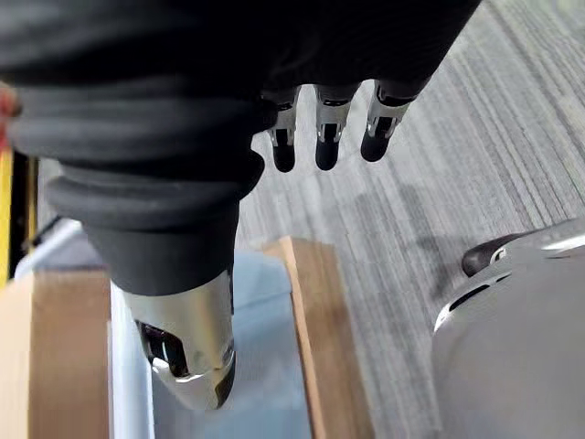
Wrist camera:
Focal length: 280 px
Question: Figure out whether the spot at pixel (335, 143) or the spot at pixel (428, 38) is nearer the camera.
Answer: The spot at pixel (428, 38).

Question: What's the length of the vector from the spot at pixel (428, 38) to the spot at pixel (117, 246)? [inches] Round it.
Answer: 3 inches.

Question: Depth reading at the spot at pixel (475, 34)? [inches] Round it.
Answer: 22 inches.

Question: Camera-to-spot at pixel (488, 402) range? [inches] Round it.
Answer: 5 inches.

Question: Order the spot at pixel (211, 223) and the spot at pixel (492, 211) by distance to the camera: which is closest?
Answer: The spot at pixel (211, 223).

